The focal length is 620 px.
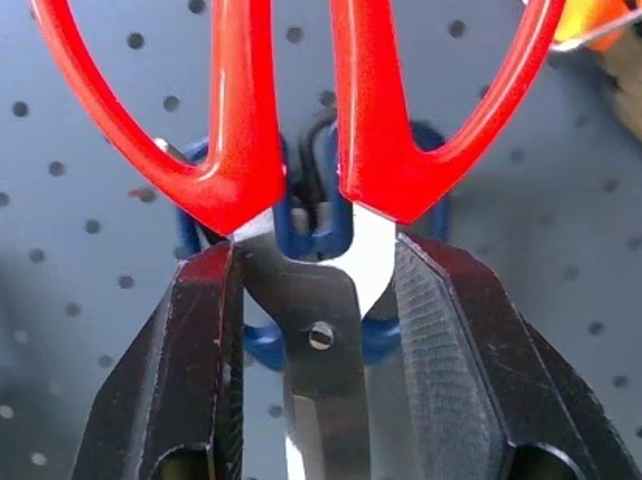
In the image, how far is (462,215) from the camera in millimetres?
221

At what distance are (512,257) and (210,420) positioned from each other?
182 mm

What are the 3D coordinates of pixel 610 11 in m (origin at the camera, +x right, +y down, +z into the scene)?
(0.082, -0.065, 0.177)

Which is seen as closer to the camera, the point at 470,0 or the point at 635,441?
the point at 470,0

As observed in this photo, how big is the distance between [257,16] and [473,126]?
4.0 centimetres

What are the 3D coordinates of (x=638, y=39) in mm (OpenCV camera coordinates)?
(95, -60, 188)

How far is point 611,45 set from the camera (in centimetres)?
18.8

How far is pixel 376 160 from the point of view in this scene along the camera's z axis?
0.309ft

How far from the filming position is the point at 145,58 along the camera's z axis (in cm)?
21.4

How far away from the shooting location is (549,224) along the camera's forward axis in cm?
22.4

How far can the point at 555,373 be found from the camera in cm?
7.2

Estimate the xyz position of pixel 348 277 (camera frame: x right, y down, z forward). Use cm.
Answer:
(0.4, 0.6, 10.2)

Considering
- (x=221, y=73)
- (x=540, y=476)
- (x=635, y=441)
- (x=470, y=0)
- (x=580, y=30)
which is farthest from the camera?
(x=635, y=441)

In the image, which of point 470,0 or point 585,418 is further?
point 470,0

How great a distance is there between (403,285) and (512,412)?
0.119 ft

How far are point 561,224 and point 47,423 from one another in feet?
0.720

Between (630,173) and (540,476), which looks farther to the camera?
(630,173)

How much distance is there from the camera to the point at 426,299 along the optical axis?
0.087 metres

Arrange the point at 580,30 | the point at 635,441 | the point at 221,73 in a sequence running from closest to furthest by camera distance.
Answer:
the point at 221,73
the point at 580,30
the point at 635,441

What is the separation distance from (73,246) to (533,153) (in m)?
0.173

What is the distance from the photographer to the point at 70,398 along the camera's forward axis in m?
0.249

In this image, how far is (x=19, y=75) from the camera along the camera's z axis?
0.705ft

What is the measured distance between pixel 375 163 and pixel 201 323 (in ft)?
0.122
